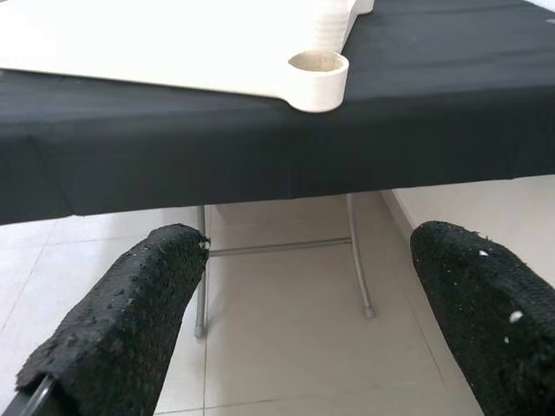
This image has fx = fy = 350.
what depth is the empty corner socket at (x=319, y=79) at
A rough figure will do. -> 286 mm
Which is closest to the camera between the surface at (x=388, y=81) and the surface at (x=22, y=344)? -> the surface at (x=388, y=81)
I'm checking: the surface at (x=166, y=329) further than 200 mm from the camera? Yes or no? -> no
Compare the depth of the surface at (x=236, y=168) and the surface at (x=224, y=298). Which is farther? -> the surface at (x=224, y=298)
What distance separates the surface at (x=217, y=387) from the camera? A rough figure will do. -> 775 mm
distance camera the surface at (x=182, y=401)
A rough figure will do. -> 760 mm
